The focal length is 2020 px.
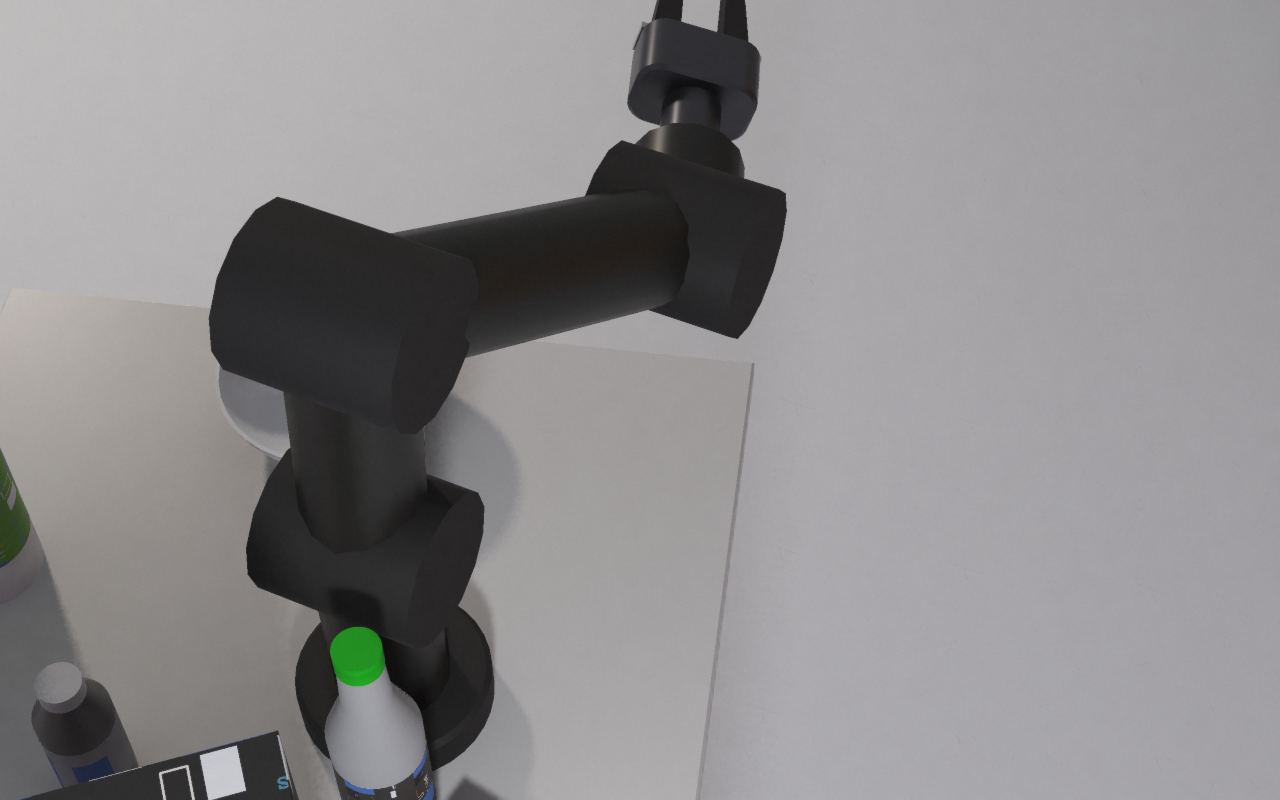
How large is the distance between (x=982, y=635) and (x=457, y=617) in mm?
951

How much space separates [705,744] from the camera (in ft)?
4.56

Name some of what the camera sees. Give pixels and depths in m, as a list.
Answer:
- bottle (79, 726): 1.290 m

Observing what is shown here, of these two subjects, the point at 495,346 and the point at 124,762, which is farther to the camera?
the point at 124,762

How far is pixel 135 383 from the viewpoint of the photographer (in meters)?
1.58

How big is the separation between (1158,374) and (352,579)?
146.4cm

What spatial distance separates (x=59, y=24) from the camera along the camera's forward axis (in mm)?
2823

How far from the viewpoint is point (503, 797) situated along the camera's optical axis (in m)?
1.36

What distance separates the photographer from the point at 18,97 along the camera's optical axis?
2.73 meters

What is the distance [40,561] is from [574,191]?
1.26 metres

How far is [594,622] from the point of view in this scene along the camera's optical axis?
56.97 inches

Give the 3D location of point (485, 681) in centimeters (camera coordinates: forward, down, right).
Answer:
(137.9, 19.2, -10.5)

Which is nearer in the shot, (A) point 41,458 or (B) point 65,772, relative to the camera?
(B) point 65,772

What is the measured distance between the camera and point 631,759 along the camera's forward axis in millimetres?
1380

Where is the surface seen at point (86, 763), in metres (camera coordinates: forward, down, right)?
(1.314, 0.236, -0.359)

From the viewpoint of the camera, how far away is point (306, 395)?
110.4 centimetres

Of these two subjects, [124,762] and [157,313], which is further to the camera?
[157,313]

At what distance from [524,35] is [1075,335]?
0.88 metres
